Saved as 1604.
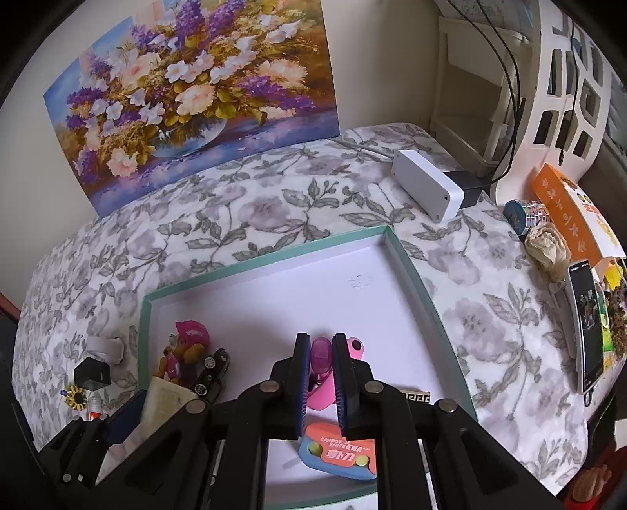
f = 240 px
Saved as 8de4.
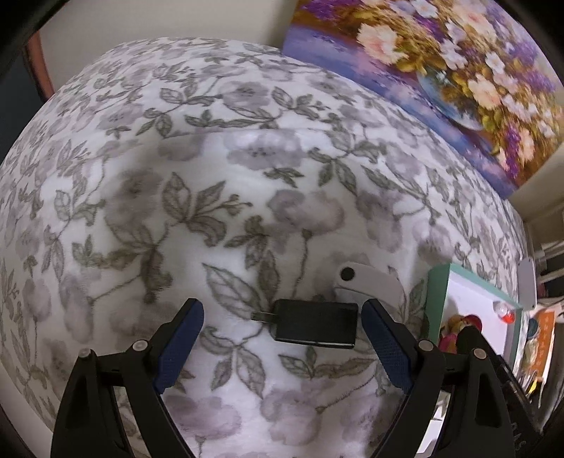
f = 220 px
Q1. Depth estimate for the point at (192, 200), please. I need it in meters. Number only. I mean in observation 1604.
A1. 0.351

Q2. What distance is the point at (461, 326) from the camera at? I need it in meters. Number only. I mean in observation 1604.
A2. 0.207

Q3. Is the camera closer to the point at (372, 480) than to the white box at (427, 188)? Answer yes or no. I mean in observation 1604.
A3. Yes

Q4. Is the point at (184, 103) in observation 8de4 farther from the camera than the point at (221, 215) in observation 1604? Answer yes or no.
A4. No

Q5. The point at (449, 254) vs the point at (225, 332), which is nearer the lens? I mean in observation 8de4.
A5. point at (225, 332)

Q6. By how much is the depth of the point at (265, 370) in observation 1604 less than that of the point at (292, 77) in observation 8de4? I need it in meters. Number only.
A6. 0.047

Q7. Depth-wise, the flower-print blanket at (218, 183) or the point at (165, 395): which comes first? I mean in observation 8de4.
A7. point at (165, 395)

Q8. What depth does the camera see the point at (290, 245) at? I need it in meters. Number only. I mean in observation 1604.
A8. 0.279

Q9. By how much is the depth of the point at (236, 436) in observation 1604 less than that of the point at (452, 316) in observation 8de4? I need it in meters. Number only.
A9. 0.125

